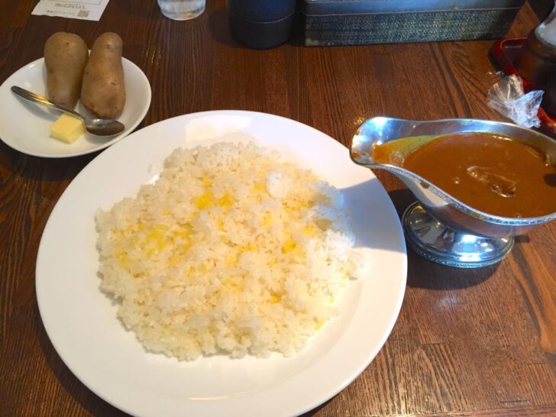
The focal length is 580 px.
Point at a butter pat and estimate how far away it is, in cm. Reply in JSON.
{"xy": [67, 128], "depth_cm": 54.2}
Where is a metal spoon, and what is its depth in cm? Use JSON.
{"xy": [88, 122], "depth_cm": 55.0}
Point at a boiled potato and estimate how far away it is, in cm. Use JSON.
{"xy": [105, 78], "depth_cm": 55.4}
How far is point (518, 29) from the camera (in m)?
0.69
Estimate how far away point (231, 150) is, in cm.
50.6
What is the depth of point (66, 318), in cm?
42.4
